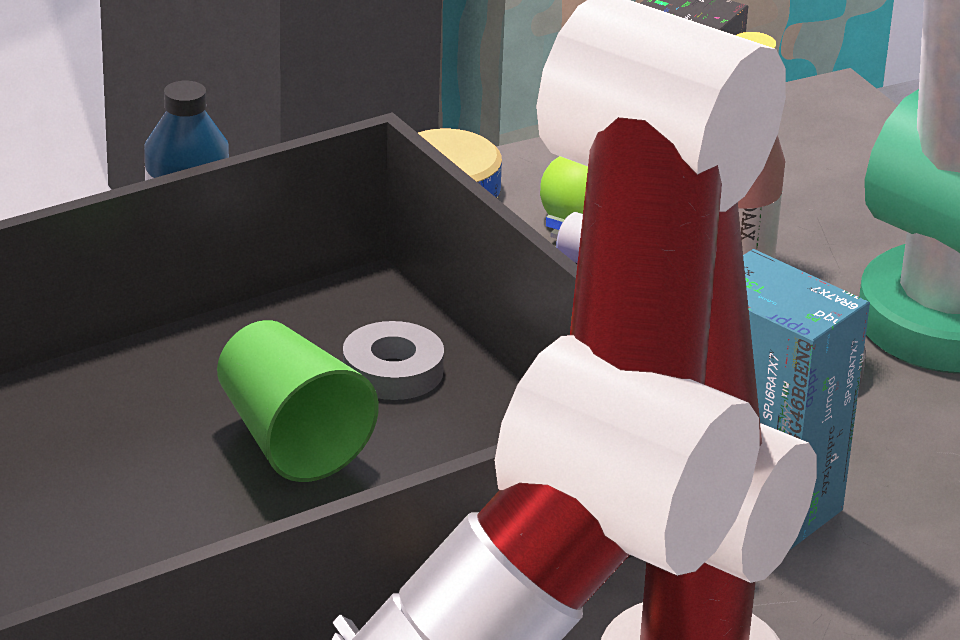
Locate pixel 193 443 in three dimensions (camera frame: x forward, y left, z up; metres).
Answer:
(1.914, 0.195, -0.084)

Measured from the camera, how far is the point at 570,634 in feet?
5.785

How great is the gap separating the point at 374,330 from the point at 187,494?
212 millimetres

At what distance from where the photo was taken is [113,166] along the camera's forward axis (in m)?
3.624

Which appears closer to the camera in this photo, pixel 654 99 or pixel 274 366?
pixel 654 99

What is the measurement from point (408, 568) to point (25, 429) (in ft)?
1.126

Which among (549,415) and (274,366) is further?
(274,366)

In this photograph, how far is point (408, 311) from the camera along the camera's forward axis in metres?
2.061

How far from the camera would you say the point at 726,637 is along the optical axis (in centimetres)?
165.8

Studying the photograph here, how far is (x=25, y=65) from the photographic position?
393.8 cm

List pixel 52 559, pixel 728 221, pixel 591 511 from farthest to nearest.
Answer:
pixel 52 559
pixel 728 221
pixel 591 511

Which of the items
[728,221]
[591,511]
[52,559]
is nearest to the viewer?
[591,511]

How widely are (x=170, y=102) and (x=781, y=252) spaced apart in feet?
1.588

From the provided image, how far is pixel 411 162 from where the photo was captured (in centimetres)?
204.3

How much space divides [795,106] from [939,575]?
2.056ft

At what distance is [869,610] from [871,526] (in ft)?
0.292

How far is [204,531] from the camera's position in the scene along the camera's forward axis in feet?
6.014

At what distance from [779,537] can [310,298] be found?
555 mm

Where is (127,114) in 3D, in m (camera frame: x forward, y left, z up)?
(3.520, 0.440, 0.257)

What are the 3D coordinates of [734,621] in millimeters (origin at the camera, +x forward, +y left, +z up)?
(1655, -149, -177)

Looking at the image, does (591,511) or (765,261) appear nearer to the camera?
(591,511)

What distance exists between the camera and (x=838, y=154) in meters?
2.283

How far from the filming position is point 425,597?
131.9 centimetres
